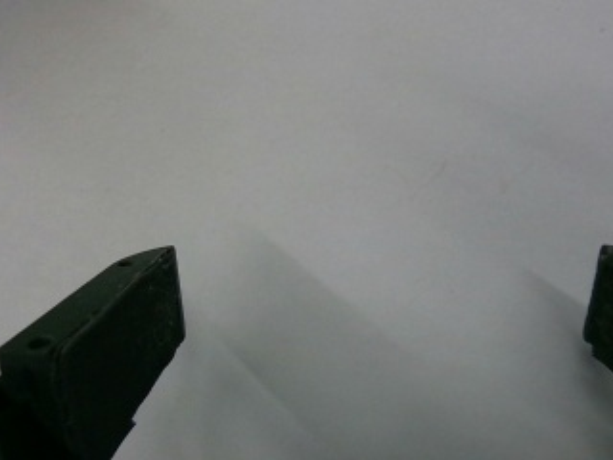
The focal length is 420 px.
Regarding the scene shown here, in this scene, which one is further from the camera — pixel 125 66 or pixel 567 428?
pixel 125 66

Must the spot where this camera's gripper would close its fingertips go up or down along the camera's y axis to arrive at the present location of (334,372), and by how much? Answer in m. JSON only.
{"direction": "down", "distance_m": 0.029}

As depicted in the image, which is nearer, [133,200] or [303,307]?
[303,307]

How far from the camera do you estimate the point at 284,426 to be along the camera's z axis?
0.099m

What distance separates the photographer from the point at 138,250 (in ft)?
0.419

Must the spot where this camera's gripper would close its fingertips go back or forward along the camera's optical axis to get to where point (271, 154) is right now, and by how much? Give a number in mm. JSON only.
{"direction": "forward", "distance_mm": 25}

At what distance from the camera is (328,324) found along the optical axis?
10.8cm

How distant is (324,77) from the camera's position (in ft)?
0.481

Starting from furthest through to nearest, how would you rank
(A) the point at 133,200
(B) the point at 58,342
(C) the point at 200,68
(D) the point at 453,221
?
(C) the point at 200,68, (A) the point at 133,200, (D) the point at 453,221, (B) the point at 58,342

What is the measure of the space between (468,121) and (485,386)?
0.079 meters

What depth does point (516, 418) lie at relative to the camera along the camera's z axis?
91 mm

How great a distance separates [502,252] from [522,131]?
0.138 ft

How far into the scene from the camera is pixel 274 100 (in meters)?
0.146

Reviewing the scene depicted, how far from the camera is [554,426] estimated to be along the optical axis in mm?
88

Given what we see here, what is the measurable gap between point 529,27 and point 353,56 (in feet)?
0.210

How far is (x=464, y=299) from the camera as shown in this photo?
10.4 cm

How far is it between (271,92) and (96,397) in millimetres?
112

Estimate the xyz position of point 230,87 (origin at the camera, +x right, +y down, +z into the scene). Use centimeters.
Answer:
(-2.7, -5.1, 15.2)

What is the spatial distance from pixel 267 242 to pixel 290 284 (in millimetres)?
15

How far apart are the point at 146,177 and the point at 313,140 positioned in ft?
0.182

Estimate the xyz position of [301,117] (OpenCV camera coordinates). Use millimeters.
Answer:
(-1, -38, 140)

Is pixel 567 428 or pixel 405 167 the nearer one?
pixel 567 428

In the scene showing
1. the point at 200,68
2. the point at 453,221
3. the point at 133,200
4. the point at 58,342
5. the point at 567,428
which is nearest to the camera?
the point at 58,342

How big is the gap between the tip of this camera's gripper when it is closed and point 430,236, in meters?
0.016

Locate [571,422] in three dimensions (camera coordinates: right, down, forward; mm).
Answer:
(60, 43, 88)

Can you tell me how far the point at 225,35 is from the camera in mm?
165

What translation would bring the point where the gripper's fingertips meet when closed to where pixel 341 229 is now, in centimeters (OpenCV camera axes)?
(-0.9, -0.7, 0.8)
